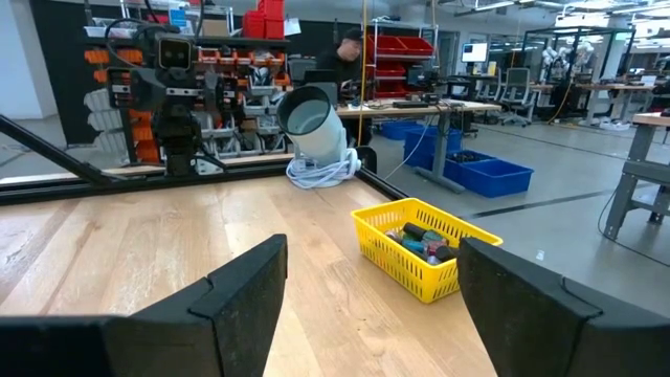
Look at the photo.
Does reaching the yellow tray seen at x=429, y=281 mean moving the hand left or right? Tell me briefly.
It's right for the yellow tray.
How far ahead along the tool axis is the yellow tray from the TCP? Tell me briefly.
The yellow tray is 19.3 centimeters ahead.
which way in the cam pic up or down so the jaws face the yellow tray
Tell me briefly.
Direction: down.
